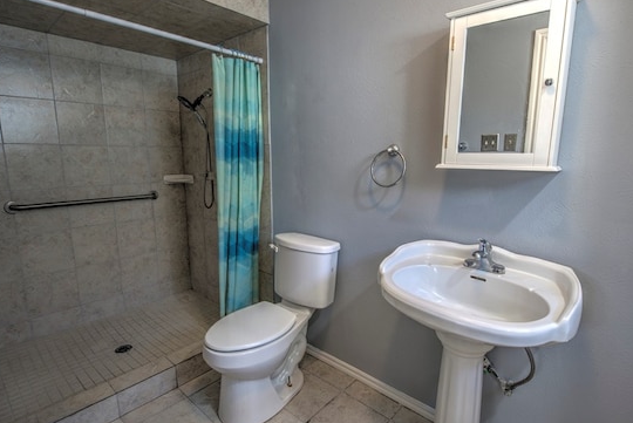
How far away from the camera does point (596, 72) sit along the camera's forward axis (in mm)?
1083

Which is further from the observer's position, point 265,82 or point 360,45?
point 265,82

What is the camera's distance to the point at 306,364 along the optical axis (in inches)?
80.2

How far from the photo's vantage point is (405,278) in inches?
51.2

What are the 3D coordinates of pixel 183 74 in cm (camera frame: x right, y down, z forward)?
(-104, -107, 262)

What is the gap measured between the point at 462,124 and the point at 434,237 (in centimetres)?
50

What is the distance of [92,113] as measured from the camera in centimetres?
227

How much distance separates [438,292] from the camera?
136 centimetres

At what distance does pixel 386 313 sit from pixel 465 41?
1.27 metres

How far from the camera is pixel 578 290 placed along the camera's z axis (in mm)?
1060

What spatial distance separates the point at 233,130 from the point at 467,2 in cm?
127

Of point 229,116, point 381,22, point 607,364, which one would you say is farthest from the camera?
point 229,116

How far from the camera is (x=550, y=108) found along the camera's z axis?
3.58 ft

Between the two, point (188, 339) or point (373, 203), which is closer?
point (373, 203)

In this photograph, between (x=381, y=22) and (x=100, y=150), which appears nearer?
(x=381, y=22)

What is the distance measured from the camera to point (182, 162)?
2.78 metres

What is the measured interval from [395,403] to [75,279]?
87.1 inches

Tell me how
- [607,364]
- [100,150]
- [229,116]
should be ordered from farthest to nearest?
[100,150] → [229,116] → [607,364]

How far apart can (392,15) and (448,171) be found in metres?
0.75

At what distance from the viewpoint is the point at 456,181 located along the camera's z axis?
4.62ft

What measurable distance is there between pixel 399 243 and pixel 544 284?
61cm

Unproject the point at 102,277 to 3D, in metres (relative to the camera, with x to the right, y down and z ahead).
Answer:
(-1.55, 0.48, 2.41)

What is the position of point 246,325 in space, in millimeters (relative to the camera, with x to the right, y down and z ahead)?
(-340, 555, 1613)
